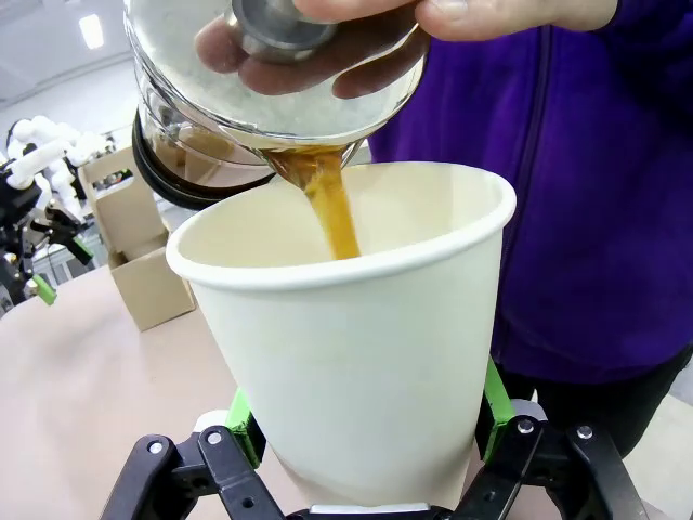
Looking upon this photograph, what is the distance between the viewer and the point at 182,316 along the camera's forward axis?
0.471 metres

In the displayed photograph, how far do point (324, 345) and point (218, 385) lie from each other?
30.3cm

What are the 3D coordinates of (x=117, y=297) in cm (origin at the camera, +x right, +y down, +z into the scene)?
(-38.0, 4.7, 57.5)

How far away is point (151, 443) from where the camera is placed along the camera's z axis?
91 mm

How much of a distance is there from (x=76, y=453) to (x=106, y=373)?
0.414 ft

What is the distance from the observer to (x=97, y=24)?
2945 mm

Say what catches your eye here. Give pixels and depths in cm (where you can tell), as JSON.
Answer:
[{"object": "drink", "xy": [330, 211]}, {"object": "cup", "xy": [357, 356], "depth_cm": 6.9}]

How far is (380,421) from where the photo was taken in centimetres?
7.9

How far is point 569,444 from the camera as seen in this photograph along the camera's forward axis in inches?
3.24

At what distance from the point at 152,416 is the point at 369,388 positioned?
0.312 m

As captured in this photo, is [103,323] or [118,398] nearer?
[118,398]

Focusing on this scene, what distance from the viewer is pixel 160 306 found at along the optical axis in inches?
18.07

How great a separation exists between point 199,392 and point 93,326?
0.966 feet

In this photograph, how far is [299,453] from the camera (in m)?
0.091

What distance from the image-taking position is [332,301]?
0.063m

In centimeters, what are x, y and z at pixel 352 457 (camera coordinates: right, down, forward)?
(0.1, 4.4, 8.5)

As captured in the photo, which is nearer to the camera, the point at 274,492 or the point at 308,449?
the point at 308,449

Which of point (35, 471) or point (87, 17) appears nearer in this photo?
point (35, 471)
